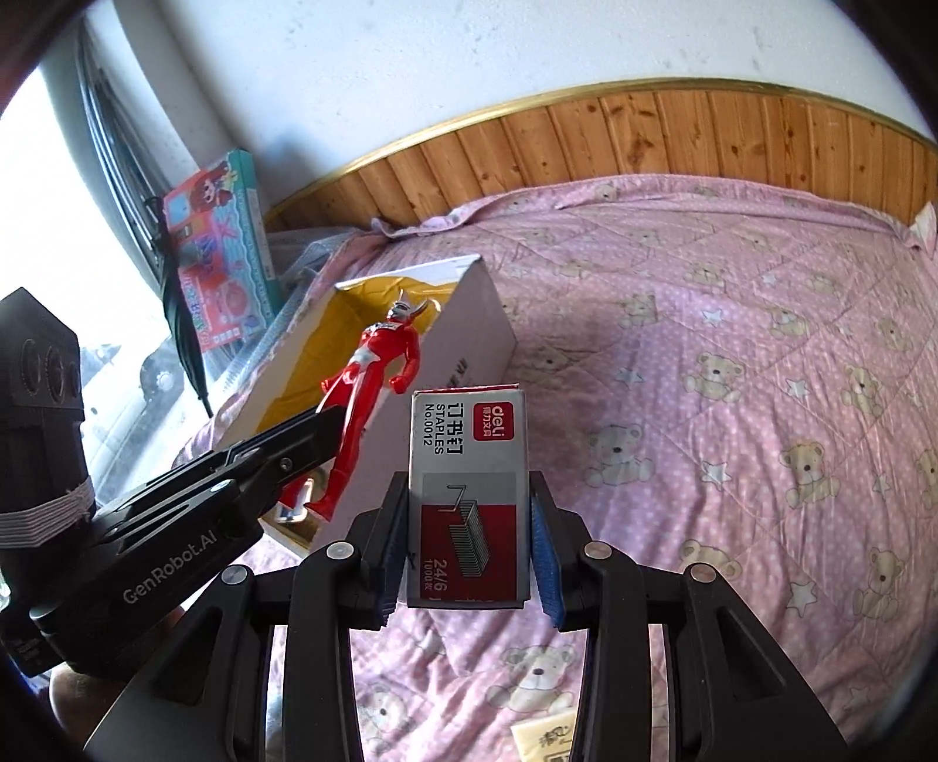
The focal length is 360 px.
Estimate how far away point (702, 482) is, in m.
0.230
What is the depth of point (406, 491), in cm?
10.8
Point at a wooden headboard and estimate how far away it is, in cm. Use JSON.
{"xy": [568, 122], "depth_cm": 47.3}
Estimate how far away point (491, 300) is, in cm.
35.7
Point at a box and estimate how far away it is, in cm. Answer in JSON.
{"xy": [467, 525], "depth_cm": 10.2}
